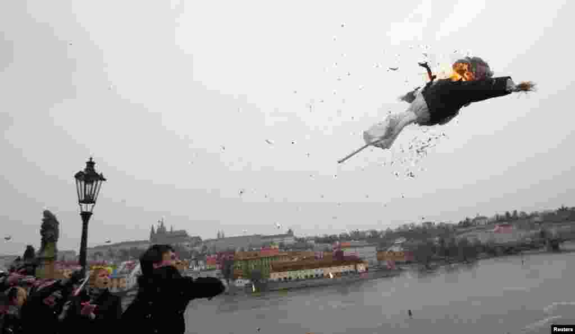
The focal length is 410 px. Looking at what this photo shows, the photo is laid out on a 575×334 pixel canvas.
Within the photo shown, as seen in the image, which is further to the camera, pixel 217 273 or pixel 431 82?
pixel 217 273

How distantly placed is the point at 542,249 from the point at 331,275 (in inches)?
1878

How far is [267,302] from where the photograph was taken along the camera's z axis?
4369 centimetres

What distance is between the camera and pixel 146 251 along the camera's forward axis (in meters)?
2.01

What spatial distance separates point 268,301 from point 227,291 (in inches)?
471

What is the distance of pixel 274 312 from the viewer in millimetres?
37344

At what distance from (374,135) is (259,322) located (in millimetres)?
33372

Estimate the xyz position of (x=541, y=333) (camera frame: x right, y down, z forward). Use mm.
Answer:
(14159, 9314, 22750)

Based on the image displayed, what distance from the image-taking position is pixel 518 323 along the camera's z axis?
25594mm

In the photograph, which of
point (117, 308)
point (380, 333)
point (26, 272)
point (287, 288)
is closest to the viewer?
point (117, 308)

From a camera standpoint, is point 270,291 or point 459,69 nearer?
point 459,69

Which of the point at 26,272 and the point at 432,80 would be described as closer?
the point at 432,80

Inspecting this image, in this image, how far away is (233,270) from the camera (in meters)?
60.2

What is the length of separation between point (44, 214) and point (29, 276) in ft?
13.4

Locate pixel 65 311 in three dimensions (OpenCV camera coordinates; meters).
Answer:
(-1.28, 0.83, 2.35)

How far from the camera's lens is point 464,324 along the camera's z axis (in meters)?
27.0

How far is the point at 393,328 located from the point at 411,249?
51486 millimetres

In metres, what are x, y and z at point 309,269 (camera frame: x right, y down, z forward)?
(3.09, 14.25, 56.78)

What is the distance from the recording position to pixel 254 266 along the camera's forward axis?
200ft

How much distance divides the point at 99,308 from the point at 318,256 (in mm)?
69671

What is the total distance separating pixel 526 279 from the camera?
42.6 meters

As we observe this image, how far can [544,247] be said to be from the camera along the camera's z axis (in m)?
77.2

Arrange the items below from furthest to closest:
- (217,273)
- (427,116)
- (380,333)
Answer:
(217,273)
(380,333)
(427,116)
